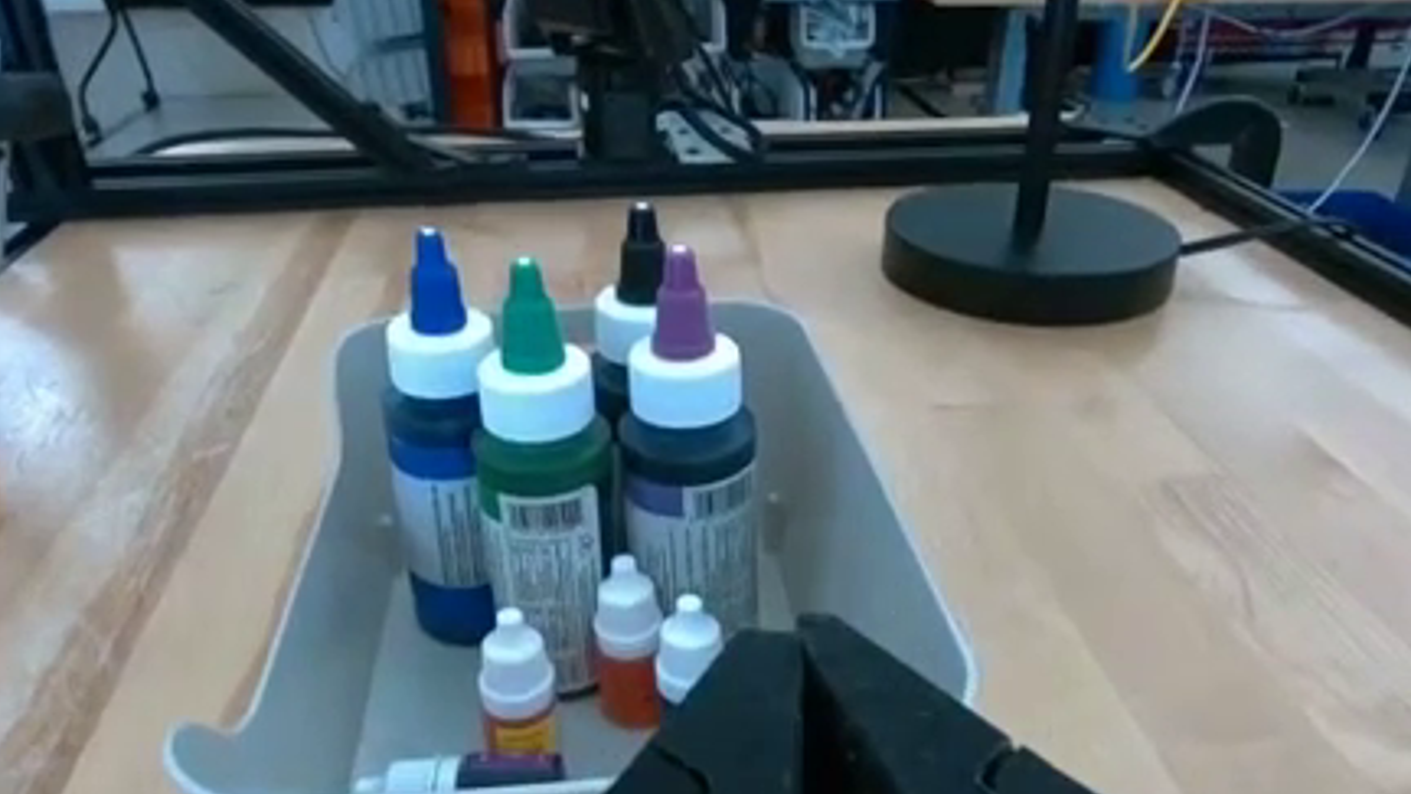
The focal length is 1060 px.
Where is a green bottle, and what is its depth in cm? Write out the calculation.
Position in the image: (543, 446)
Endpoints: (478, 477), (609, 477)
Size in the image = 609 − 478 = 131 px
Physical size ≈ 3.1 cm
Depth = focal length × physical size / size in the image = 1060 × 3.1 / 131 = 25.1 cm
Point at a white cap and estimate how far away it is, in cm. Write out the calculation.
Position in the image: (514, 681)
Endpoints: (516, 612), (516, 717)
Size in the image = 717 − 612 = 105 px
Physical size ≈ 2.5 cm
Depth = focal length × physical size / size in the image = 1060 × 2.5 / 105 = 25.2 cm
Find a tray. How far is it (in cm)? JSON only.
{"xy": [364, 700], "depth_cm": 28.6}
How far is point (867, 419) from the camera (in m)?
0.43
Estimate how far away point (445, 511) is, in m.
0.28
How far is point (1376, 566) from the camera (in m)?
0.34
